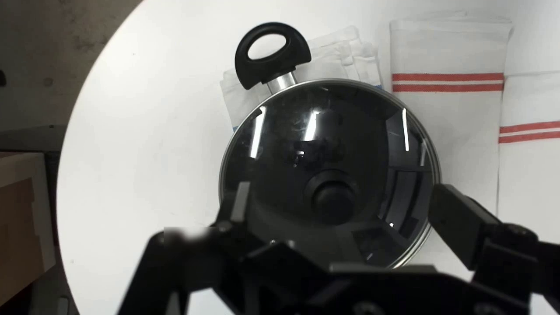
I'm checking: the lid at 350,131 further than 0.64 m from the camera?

No

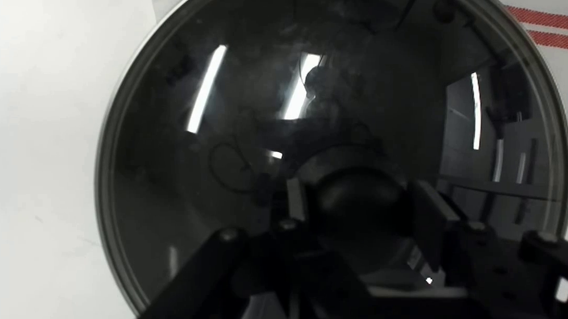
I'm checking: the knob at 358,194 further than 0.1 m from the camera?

Yes

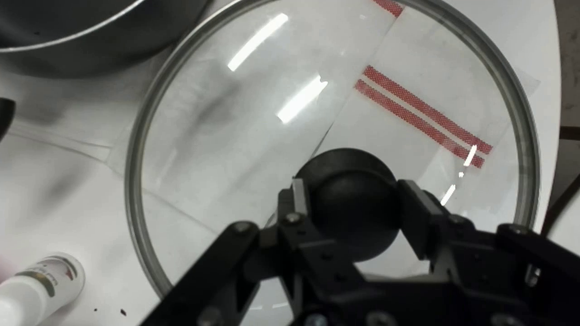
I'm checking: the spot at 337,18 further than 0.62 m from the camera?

No

